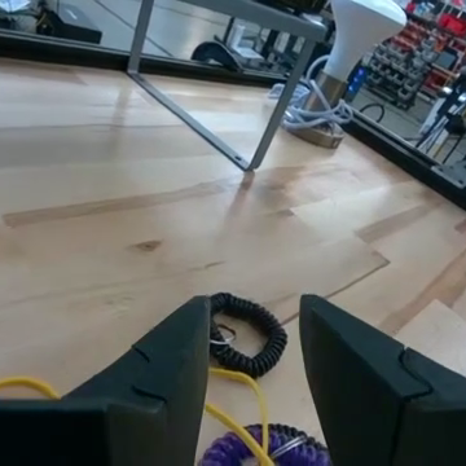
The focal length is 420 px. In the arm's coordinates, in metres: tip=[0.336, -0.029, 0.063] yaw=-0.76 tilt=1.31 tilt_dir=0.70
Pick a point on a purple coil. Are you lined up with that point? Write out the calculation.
Purple coil: pixel (225, 444)
Spot straight below the gripper: (162, 457)
Offset right in the picture: about 0.022 m
Offset up in the picture: about 0.004 m
Picture right, in the arm's axes = (cos(yaw), sin(yaw)) = (cos(-0.76), sin(-0.76)) = (0.725, -0.689)
Picture up, in the arm's axes = (-sin(yaw), cos(yaw)) = (0.689, 0.725)
Move = offset right * picture right + offset up * picture up = 0.022 * (0.725, -0.689) + 0.004 * (0.689, 0.725) = (0.019, -0.012) m
Target = tip + move = (0.336, -0.029) + (0.019, -0.012) = (0.355, -0.041) m
Length of the move = sqrt(0.019^2 + (-0.012)^2) = 0.022 m
Lined up (within 0.02 m)? 0.022 >= 0.02, so no
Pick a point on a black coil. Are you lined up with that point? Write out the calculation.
Black coil: pixel (237, 308)
Spot straight below the gripper: (162, 457)
Offset right in the picture: about 0.032 m
Offset up in the picture: about 0.084 m
Picture right, in the arm's axes = (cos(yaw), sin(yaw)) = (cos(-0.76), sin(-0.76)) = (0.725, -0.689)
Picture up, in the arm's axes = (-sin(yaw), cos(yaw)) = (0.689, 0.725)
Move = offset right * picture right + offset up * picture up = 0.032 * (0.725, -0.689) + 0.084 * (0.689, 0.725) = (0.081, 0.039) m
Target = tip + move = (0.336, -0.029) + (0.081, 0.039) = (0.417, 0.010) m
Length of the move = sqrt(0.081^2 + 0.039^2) = 0.090 m
Lined up (within 0.02 m)? 0.090 >= 0.02, so no
